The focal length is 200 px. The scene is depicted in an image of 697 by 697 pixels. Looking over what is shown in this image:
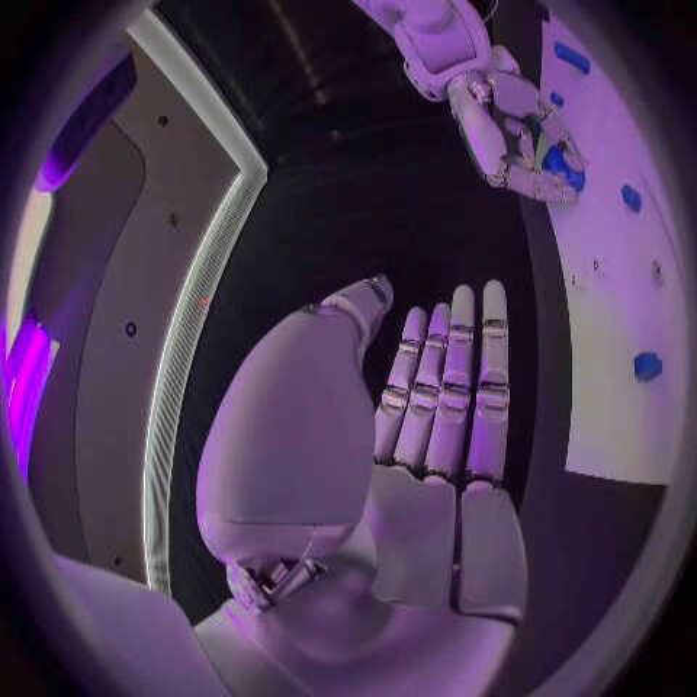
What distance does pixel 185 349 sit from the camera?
100.2cm

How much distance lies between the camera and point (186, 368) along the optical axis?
99.5 cm

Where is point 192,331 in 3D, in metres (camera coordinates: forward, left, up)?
(1.044, 1.044, 0.086)

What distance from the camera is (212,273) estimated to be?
1.167 metres

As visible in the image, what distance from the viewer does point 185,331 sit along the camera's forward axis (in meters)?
1.013

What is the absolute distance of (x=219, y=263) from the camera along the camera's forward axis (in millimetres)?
1199

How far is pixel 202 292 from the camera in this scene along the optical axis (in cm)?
111.0

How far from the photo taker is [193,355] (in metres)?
1.038

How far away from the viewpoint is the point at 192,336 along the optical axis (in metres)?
1.043

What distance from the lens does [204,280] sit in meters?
1.123
